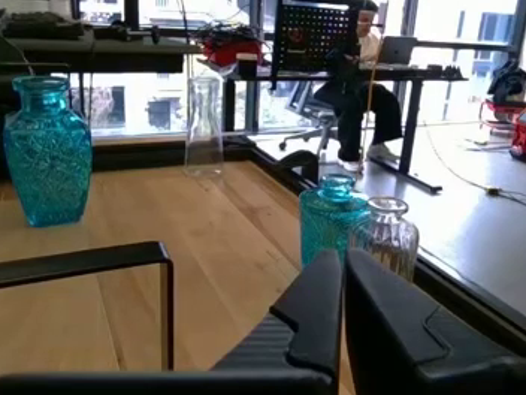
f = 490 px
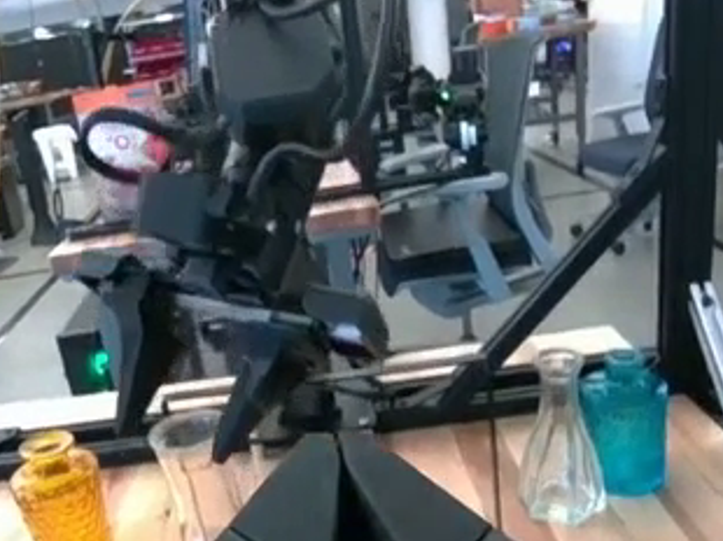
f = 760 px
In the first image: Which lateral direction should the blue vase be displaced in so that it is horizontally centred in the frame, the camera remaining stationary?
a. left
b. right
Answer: b
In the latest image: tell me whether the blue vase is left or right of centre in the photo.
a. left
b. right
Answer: b
